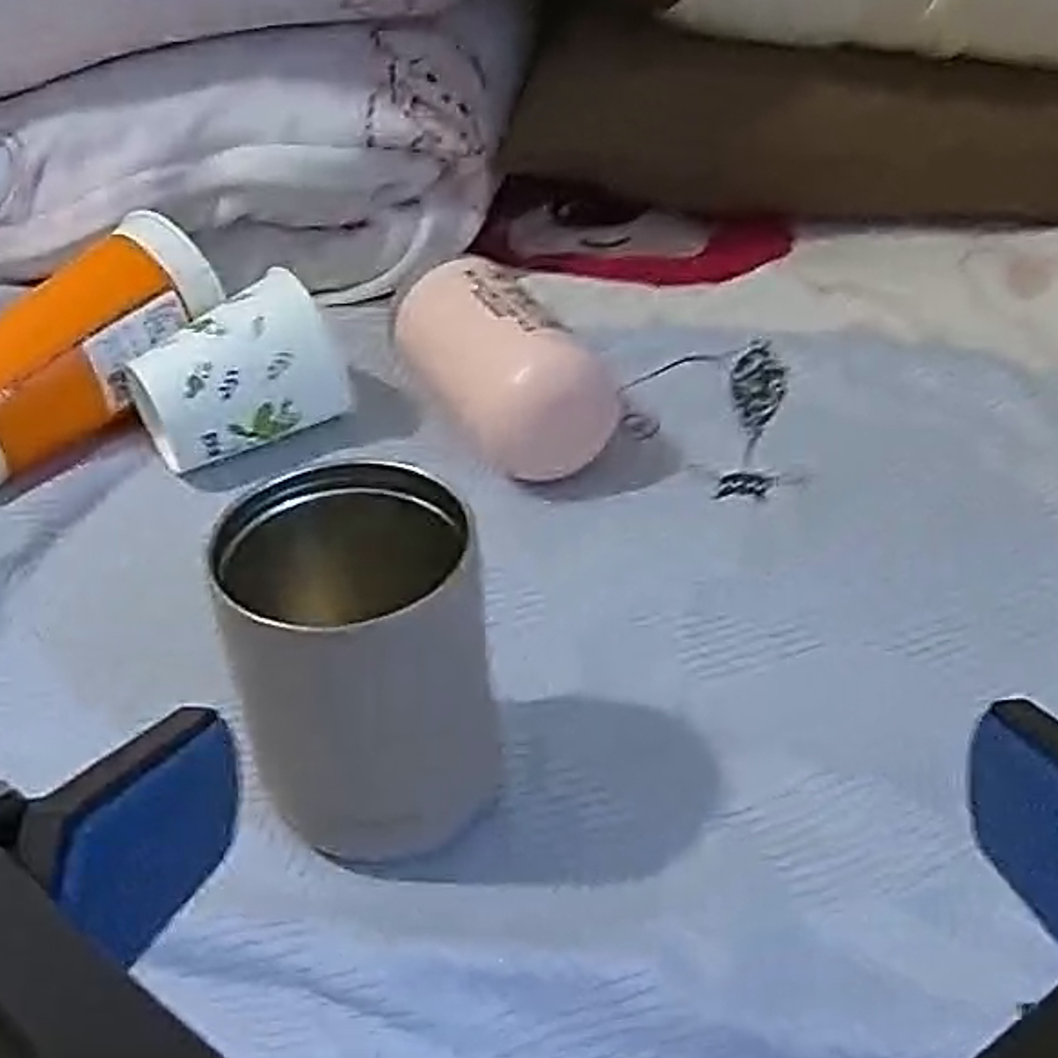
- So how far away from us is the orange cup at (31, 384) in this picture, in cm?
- The orange cup at (31, 384) sits about 52.6 centimeters away.
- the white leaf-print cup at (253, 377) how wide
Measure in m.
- 0.059 meters or so.
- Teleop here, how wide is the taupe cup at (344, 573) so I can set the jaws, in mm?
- I'd put it at 68 millimeters.
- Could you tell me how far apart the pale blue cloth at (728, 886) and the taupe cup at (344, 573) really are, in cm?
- ~14.3 centimeters
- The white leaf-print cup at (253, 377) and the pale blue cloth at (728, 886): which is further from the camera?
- My answer is the white leaf-print cup.
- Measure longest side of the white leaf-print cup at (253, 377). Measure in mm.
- About 84 millimeters.
